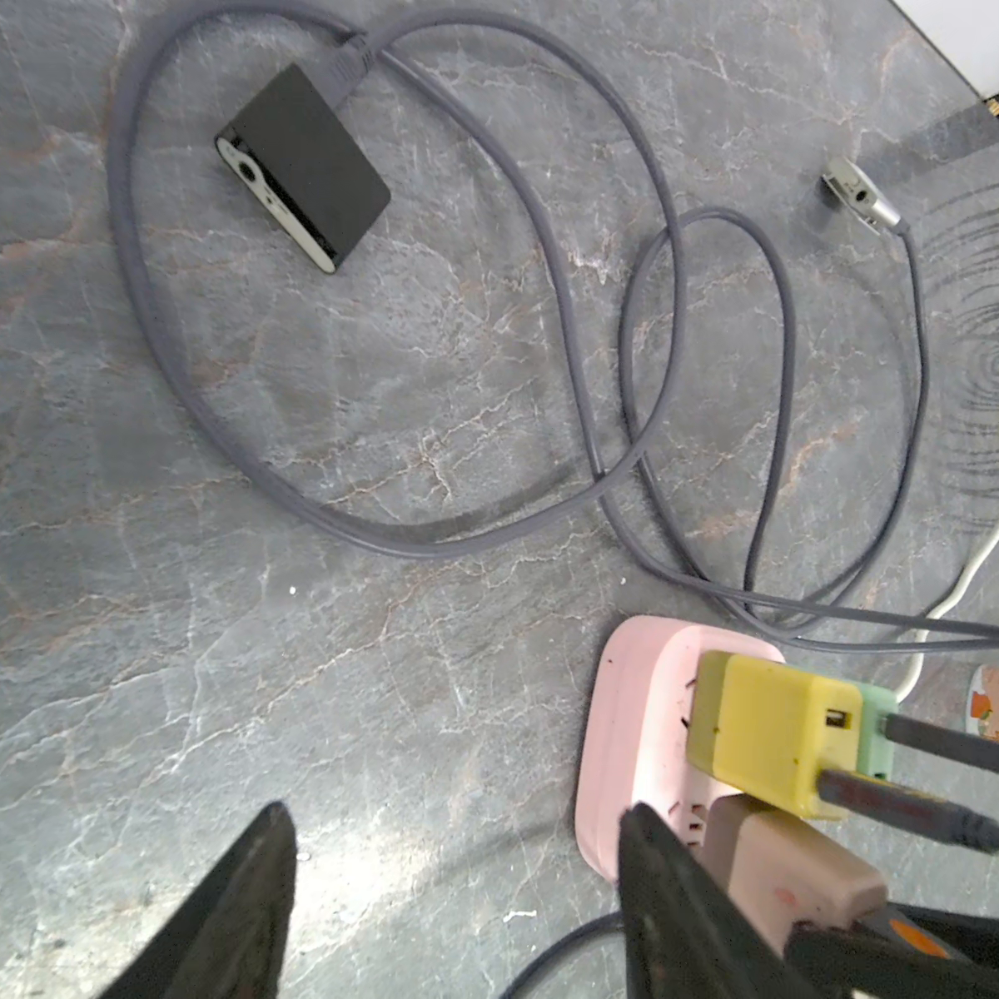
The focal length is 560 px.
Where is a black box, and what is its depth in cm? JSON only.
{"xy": [302, 191], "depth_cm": 15.0}
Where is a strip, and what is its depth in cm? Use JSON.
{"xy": [628, 736], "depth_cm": 20.4}
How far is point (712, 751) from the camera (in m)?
0.197
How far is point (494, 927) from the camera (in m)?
0.197
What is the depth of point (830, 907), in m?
0.160
